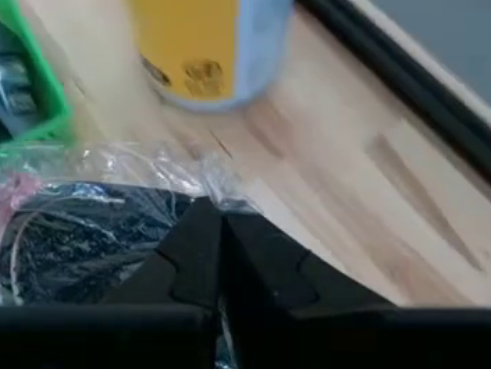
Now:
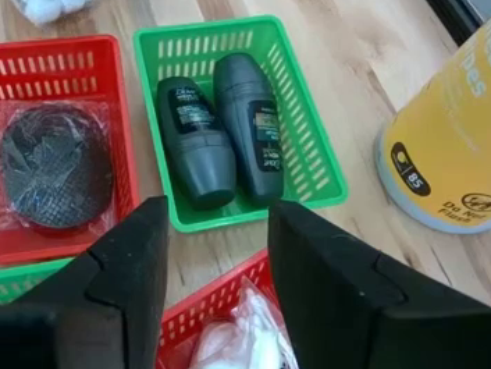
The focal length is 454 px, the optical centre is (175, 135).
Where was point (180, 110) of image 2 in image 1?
out of view
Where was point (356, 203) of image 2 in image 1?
[131, 116]
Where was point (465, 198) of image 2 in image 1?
[187, 71]
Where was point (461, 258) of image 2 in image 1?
[241, 130]
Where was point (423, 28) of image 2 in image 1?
out of view
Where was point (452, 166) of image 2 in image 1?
[159, 47]
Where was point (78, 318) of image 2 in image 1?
on the gripper
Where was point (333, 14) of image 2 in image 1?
out of view
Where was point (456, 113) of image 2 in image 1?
out of view
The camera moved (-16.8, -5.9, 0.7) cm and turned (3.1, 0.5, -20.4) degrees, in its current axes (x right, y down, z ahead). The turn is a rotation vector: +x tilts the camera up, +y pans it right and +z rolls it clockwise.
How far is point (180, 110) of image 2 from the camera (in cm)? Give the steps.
In image 1: out of view, so can't triangulate
Estimated depth ≈ 32.3 cm
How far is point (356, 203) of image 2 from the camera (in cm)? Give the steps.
In image 1: (131, 116)
Lens distortion: small
Without the rotation = (131, 116) rotated by (-3.1, -0.5, 20.4) degrees = (132, 125)
Disparity in x = 132 - 356 = -224 px
Pixels from centre = 132 - 175 = -43 px
Depth = (focal length · move right - pixels from centre · move ahead) / disparity = (454 · (-16.8) - (-43) · 0.7) / (-224) = (-7627.2 - (-30.1)) / (-224) = -7597.1 / (-224) = 33.9 cm
